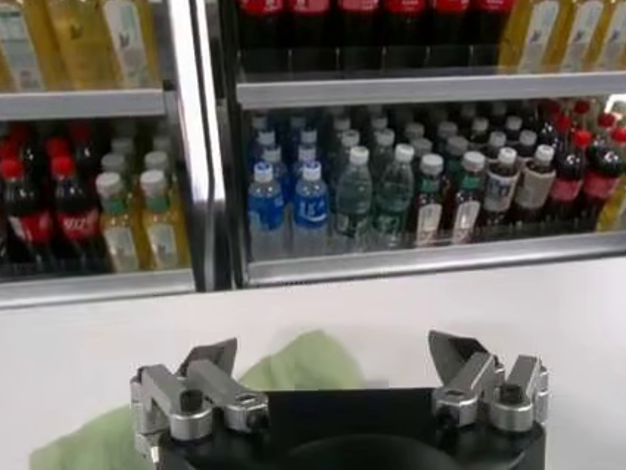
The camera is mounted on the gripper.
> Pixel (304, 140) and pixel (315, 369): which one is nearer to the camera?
pixel (315, 369)
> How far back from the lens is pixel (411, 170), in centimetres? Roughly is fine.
88 cm
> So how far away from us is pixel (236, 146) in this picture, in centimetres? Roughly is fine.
75 cm
